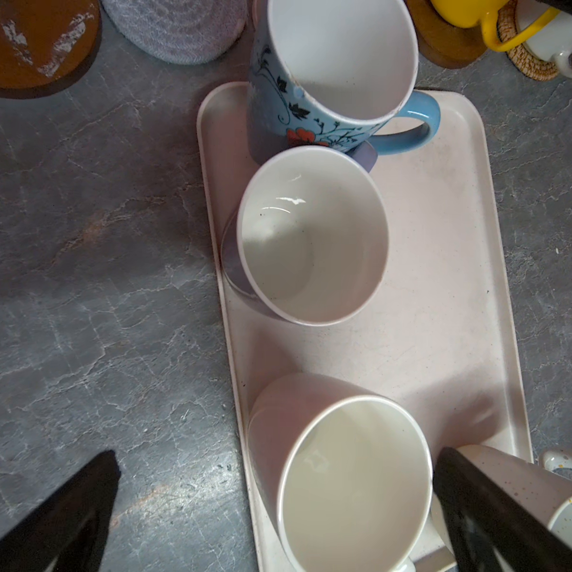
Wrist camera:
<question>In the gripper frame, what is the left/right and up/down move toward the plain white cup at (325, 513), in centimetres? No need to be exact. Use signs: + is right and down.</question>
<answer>(3, 11)</answer>
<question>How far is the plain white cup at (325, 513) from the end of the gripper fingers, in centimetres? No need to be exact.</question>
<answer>12</answer>
